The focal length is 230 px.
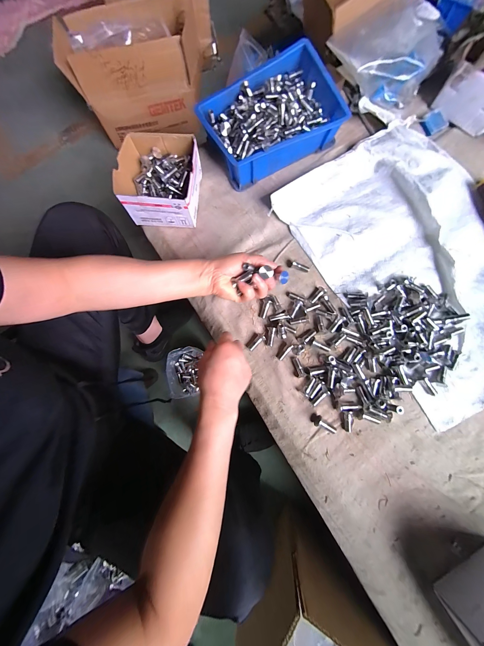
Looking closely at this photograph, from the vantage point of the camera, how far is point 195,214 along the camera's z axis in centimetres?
47.5

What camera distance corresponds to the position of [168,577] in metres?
0.213

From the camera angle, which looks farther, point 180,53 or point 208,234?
point 180,53

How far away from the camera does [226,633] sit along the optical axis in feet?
1.855

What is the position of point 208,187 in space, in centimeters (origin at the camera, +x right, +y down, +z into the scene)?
(-7.4, -30.1, 51.6)

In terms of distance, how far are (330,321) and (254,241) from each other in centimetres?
22.3

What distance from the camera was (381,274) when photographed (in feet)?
1.485

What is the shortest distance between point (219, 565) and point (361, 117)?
84.6 cm

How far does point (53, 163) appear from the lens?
99.5 cm

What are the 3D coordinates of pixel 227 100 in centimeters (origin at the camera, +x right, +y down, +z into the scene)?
(-2.9, -45.2, 47.1)

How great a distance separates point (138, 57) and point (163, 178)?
60.7 cm

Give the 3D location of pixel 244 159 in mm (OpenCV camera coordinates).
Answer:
(4, -309, 439)

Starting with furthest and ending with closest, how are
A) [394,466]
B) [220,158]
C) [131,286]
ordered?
1. [220,158]
2. [394,466]
3. [131,286]

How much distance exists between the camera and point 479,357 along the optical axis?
410mm

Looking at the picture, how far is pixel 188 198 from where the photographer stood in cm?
41.5

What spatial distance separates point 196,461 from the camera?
0.257 m

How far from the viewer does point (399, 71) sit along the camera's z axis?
47.9 cm

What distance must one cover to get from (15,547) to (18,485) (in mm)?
40

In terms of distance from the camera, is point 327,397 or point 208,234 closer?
point 327,397

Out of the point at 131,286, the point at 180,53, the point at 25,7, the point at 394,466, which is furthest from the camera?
the point at 25,7

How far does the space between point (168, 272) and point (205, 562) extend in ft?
1.115

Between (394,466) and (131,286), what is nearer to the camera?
(131,286)

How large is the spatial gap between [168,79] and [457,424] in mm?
1206
